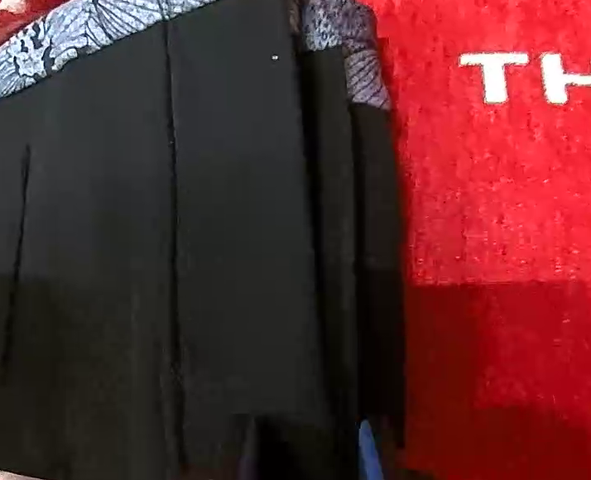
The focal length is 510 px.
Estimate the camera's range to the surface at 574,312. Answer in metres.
0.15 m

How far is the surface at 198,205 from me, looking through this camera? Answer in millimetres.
138 mm

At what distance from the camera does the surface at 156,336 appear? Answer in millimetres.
134 mm

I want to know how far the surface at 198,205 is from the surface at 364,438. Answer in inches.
3 in

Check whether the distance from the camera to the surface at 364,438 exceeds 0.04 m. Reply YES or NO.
YES

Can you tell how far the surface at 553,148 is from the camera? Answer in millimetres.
167 mm

